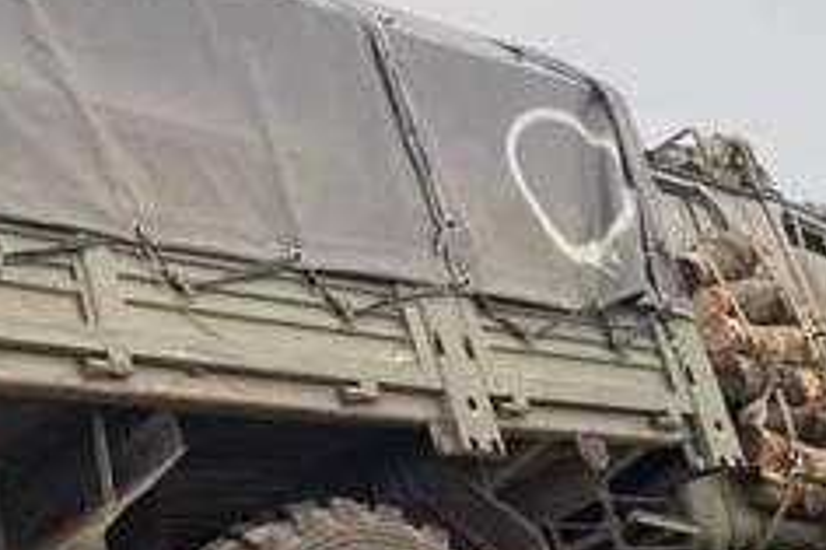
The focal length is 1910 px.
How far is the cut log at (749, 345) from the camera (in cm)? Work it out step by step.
Edges: (702, 337), (810, 346)
True size ~ 37.4 cm
Size in pixels = sqrt((810 - 702)**2 + (346 - 337)**2) = 108 px
Distance = focal length * true size / size in pixels = 1910 * 37.4 / 108 = 661.4 cm
